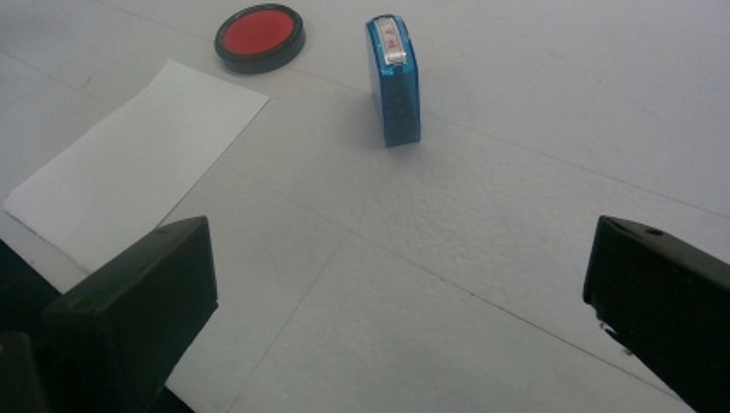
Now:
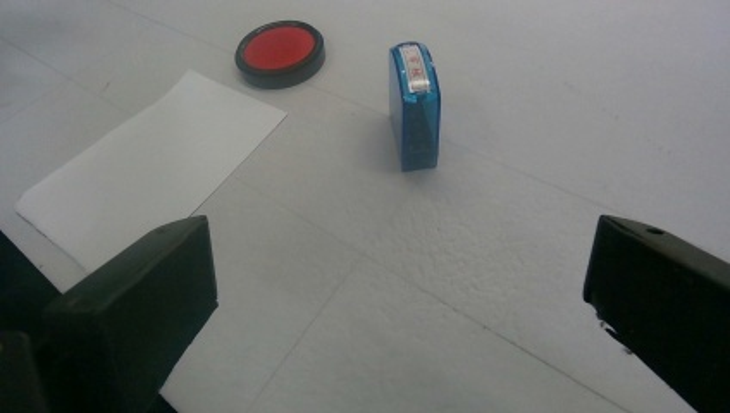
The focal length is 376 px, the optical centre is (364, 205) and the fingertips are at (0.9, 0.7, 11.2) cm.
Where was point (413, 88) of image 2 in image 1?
[389, 60]
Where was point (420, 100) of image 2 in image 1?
[398, 72]
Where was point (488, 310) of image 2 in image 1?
[475, 277]
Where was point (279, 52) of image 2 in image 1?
[259, 36]
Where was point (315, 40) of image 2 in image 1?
[294, 22]
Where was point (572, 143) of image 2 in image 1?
[555, 109]
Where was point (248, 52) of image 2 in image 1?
[227, 38]
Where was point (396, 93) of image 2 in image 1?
[373, 67]
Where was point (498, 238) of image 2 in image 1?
[484, 206]
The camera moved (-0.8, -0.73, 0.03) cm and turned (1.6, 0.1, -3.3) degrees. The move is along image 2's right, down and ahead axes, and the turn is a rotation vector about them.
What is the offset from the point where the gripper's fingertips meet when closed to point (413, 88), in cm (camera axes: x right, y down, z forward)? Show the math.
In image 1: (389, 60)
Lens distortion: small
With the camera's turn undone = (389, 60) rotated by (-1.6, -0.1, 3.3) degrees = (396, 74)
Parallax in x = 396 - 413 = -17 px
Pixels from centre = 396 - 364 = 32 px
Depth = (focal length · move right - pixels from centre · move ahead) / parallax = (376 · (-0.8) - 32 · 0.03) / (-17) = (-300.8 - 0.96) / (-17) = -301.76 / (-17) = 17.8 cm
Right of the camera = (x - centre x) · depth / focal length = (413 - 364) · 17.8 / 376 = 2.3 cm
Down from the camera = (y - centre y) · depth / focal length = (88 - 205) · 17.8 / 376 = -5.5 cm
Offset = (right, down, depth) - fingertips = (2.3, -5.5, 17.8) - (0.9, 0.7, 11.2) = (1.4, -6.2, 6.6) cm
If I closed now, would that point be between the fingertips? no
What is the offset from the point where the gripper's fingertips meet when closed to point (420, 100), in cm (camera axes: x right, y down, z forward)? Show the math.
In image 1: (398, 72)
Lens distortion: small
With the camera's turn undone = (398, 72) rotated by (-1.6, -0.1, 3.3) degrees = (404, 86)
Parallax in x = 404 - 420 = -16 px
Pixels from centre = 404 - 364 = 40 px
Depth = (focal length · move right - pixels from centre · move ahead) / parallax = (376 · (-0.8) - 40 · 0.03) / (-16) = (-300.8 - 1.2) / (-16) = -302 / (-16) = 18.9 cm
Right of the camera = (x - centre x) · depth / focal length = (420 - 364) · 18.9 / 376 = 2.8 cm
Down from the camera = (y - centre y) · depth / focal length = (100 - 205) · 18.9 / 376 = -5.3 cm
Offset = (right, down, depth) - fingertips = (2.8, -5.3, 18.9) - (0.9, 0.7, 11.2) = (1.9, -6.0, 7.7) cm
If I closed now, would that point be between the fingertips? no
